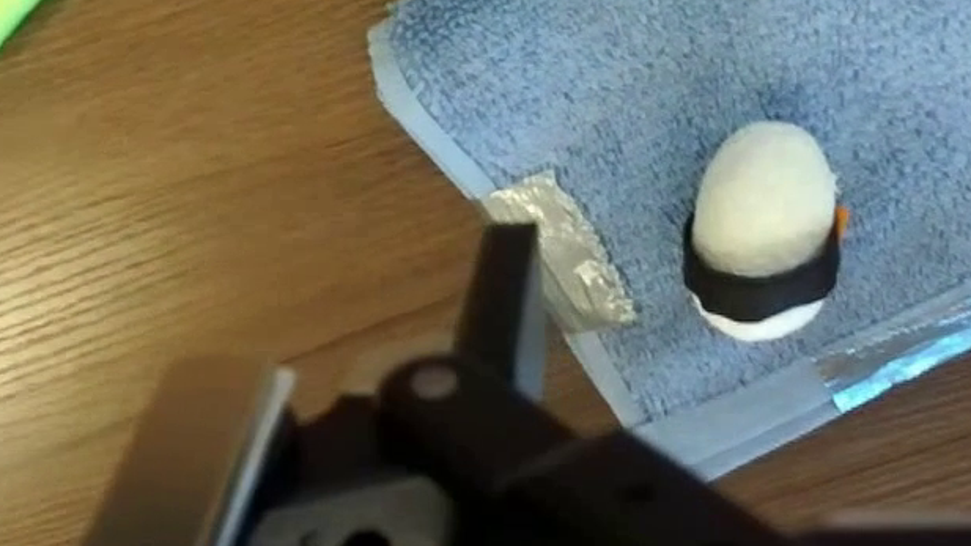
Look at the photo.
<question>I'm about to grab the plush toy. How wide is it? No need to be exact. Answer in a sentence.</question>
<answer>The plush toy is approximately 4 centimeters in width.</answer>
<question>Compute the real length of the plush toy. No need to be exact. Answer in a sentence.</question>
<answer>The length of the plush toy is about 6 centimeters.</answer>
